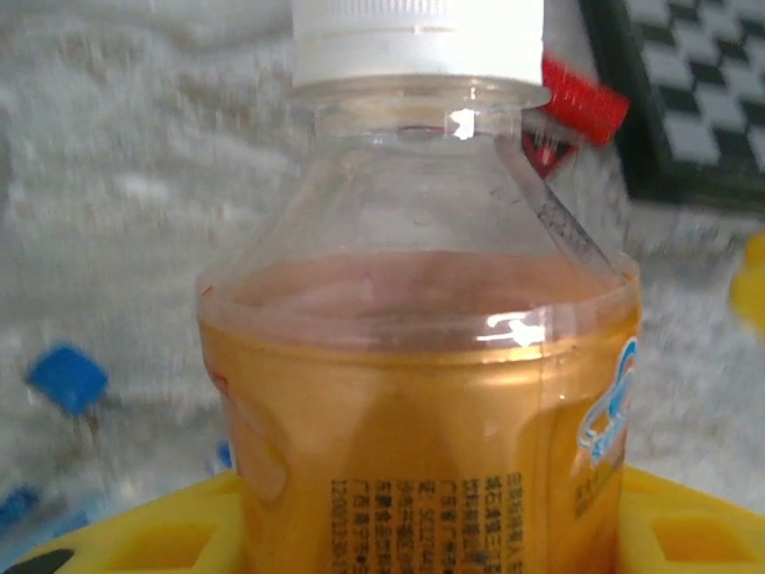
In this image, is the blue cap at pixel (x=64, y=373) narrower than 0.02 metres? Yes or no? No.
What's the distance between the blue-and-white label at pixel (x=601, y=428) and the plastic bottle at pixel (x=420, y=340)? 0.024 metres.
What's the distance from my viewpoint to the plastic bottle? 0.050 metres.
